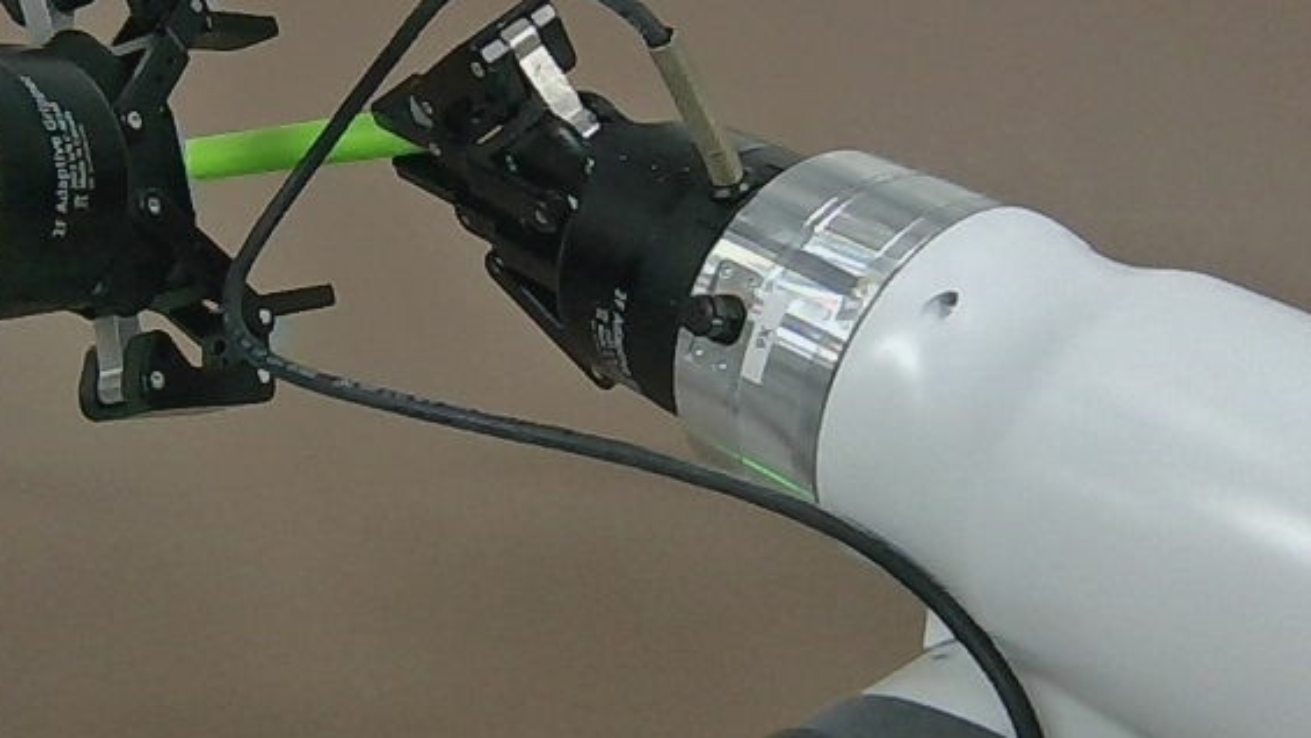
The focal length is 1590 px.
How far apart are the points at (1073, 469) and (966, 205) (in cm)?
7.6
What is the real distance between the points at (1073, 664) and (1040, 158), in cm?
64.7
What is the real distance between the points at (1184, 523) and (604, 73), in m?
0.650
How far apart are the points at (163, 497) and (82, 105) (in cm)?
46.7
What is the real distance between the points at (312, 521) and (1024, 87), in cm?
47.1
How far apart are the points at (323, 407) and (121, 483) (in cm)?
11.7
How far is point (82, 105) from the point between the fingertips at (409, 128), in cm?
13.9
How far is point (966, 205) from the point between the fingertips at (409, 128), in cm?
23.0
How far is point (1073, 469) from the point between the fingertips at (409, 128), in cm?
28.9
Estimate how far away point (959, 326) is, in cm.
32.7
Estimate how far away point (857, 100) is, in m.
0.901
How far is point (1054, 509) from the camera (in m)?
0.300
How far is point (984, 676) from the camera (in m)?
0.332
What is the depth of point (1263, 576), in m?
0.272
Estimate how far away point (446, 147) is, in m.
0.484
